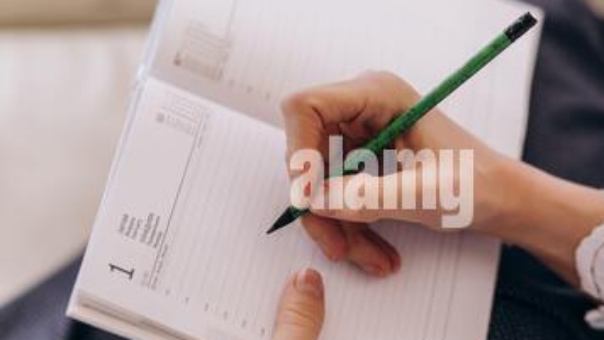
Q1. How far off is the green pencil at (425, 106) from whoever took this picture, in cm? A rough figure will do. Write numbers in words.
A1. sixty-three centimetres

Q2. From the camera, how far is the notebook page at (241, 269), in cm? A rough figure will do. Write numbers in words.
A2. sixty-three centimetres

Q3. Which is farther from the spot the photo was taken from, the spot at pixel (443, 29) or the spot at pixel (204, 281)?
A3. the spot at pixel (443, 29)

